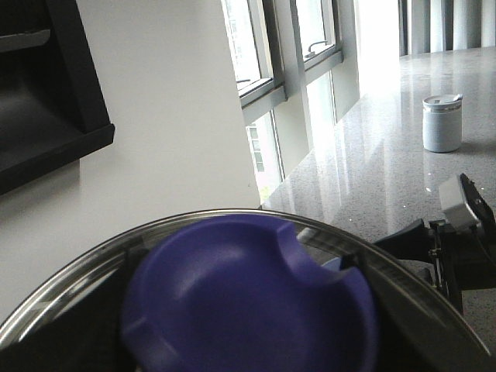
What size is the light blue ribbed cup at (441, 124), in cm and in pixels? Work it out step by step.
Real size ≈ 14.6 cm
Edges: (441, 152), (442, 95)
Size in the image = sqrt((442 - 441)^2 + (152 - 95)^2) = 57 px
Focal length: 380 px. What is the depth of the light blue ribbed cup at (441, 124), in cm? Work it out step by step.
Distance from the camera = focal length * real size / size in the image = 380 * 14.6 / 57 = 97.3 cm
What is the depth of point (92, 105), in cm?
40.3
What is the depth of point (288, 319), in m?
0.091
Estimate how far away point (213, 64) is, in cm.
69.9
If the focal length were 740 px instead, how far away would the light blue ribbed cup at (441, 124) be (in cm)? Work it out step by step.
Distance from the camera = focal length * real size / size in the image = 740 * 14.6 / 57 = 189.5 cm
